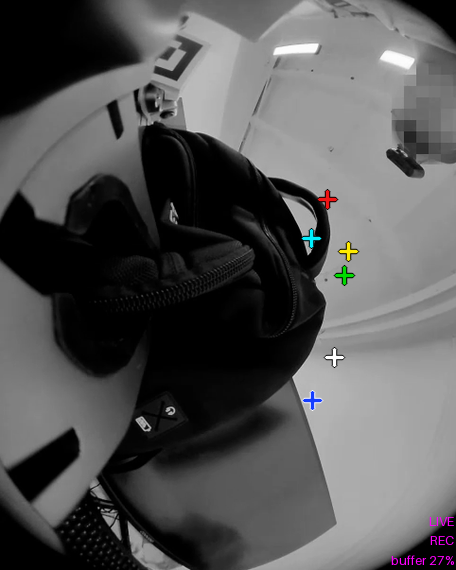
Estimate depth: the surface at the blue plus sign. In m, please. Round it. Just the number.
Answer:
1.1
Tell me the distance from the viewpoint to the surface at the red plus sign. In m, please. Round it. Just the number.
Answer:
1.7
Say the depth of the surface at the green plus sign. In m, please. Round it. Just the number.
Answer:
1.8
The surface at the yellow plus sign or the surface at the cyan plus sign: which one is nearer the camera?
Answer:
surface at the yellow plus sign
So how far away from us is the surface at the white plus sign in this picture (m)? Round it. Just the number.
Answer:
1.5
